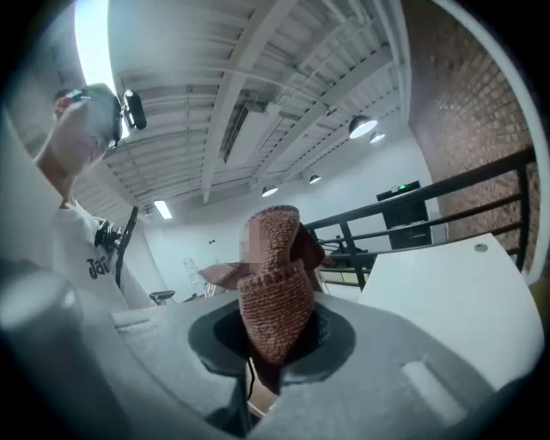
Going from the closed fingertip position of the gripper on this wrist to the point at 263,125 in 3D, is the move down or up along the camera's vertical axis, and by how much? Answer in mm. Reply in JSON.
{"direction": "up", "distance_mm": 1648}

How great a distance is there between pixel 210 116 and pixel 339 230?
18.664 feet

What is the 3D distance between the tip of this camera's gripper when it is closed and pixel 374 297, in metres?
0.522

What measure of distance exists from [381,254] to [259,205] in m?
4.977

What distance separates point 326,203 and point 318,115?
430.2 centimetres

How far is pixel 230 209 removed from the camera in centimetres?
473.2

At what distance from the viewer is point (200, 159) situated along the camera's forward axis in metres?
2.420

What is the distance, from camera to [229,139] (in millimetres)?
2250

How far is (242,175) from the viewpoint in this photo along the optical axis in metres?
4.296

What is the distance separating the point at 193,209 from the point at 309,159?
4.601 m

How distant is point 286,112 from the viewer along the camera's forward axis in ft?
6.883

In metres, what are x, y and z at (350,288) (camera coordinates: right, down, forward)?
(0.788, 0.701, 1.206)

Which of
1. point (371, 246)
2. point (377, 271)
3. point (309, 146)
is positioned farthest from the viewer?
point (371, 246)

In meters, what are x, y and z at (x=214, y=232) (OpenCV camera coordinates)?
(-2.173, 0.335, 4.309)

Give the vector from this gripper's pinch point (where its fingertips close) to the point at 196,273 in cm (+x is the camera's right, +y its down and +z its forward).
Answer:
(-262.4, 161.6, 363.2)

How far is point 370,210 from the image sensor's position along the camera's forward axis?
0.829 metres

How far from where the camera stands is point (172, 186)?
2.714 m

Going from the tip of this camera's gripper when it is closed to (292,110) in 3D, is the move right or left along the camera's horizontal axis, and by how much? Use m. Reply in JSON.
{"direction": "right", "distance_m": 0.324}

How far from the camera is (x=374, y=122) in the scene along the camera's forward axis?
1.418 metres

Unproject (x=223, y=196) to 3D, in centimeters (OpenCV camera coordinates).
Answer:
(-199.4, -98.9, 461.1)

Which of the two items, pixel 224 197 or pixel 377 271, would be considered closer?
pixel 377 271

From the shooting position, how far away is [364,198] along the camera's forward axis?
15.157 feet

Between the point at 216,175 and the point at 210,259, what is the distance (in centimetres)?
274.9

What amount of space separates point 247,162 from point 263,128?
175.9 cm

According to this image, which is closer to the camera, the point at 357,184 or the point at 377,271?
the point at 377,271

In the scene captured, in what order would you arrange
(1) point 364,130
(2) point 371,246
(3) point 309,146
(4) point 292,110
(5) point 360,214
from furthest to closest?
(2) point 371,246 > (3) point 309,146 > (4) point 292,110 > (1) point 364,130 > (5) point 360,214

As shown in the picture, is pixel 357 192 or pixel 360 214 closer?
pixel 360 214
